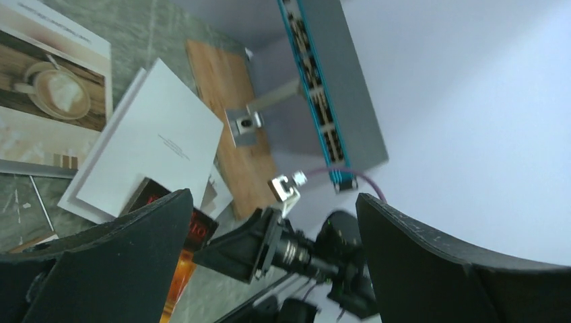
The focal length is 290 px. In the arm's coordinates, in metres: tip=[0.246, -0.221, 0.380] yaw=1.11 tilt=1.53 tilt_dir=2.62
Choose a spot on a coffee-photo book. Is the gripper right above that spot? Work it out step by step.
Coffee-photo book: at (56, 100)
Where the gripper would land: (19, 274)
Offset right in the image ≈ -0.054 m (as if seen from straight overhead; perspective puts the point's pixel right of the landing spot)
Offset up in the image ≈ 0.199 m
Image right, in the arm's axes = (cos(yaw), sin(yaw)) = (cos(1.11), sin(1.11)) = (0.445, 0.896)
Image up, in the arm's axes = (-sin(yaw), cos(yaw)) = (-0.896, 0.445)
Move = offset right · image right + offset up · image up = -0.054 · (0.445, 0.896) + 0.199 · (-0.896, 0.445) = (-0.202, 0.040) m
New position = tip + move = (0.246, -0.221) + (-0.202, 0.040) = (0.044, -0.181) m
Length of the move = √((-0.202)² + 0.040²) = 0.206 m
Lined up (within 0.02 m)? 0.206 ≥ 0.02, so no
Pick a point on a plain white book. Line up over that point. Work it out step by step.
Plain white book: at (161, 146)
Where the gripper would land: (19, 274)
Offset right in the image ≈ 0.081 m
Offset up in the image ≈ 0.202 m
Image right, in the arm's axes = (cos(yaw), sin(yaw)) = (cos(1.11), sin(1.11)) = (0.445, 0.896)
Image up, in the arm's axes = (-sin(yaw), cos(yaw)) = (-0.896, 0.445)
Move = offset right · image right + offset up · image up = 0.081 · (0.445, 0.896) + 0.202 · (-0.896, 0.445) = (-0.145, 0.162) m
New position = tip + move = (0.246, -0.221) + (-0.145, 0.162) = (0.101, -0.059) m
Length of the move = √((-0.145)² + 0.162²) = 0.217 m
Already lined up (within 0.02 m)? 0.217 ≥ 0.02, so no
